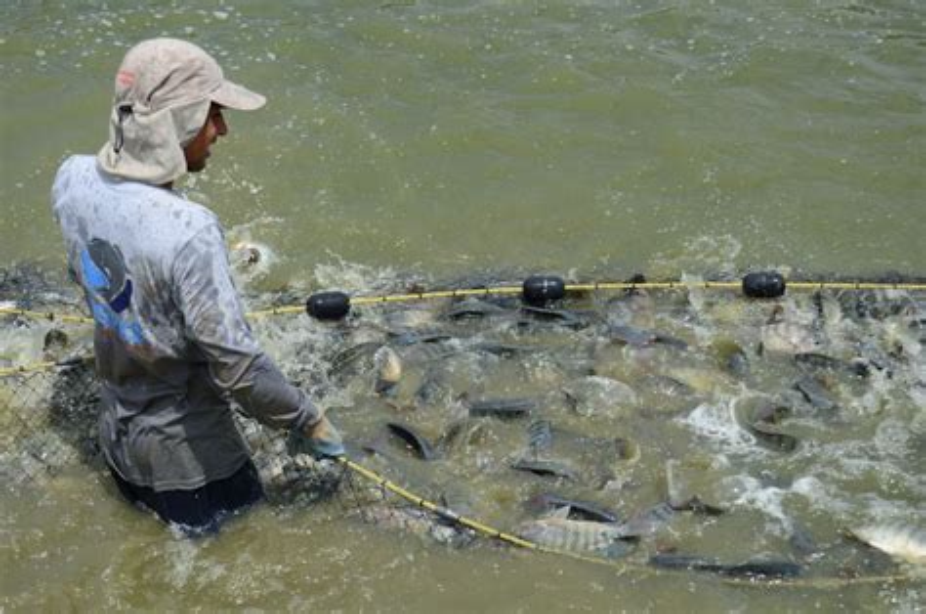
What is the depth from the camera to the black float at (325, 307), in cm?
620.3
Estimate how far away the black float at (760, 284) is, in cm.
644.1
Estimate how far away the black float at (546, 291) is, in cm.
641.4
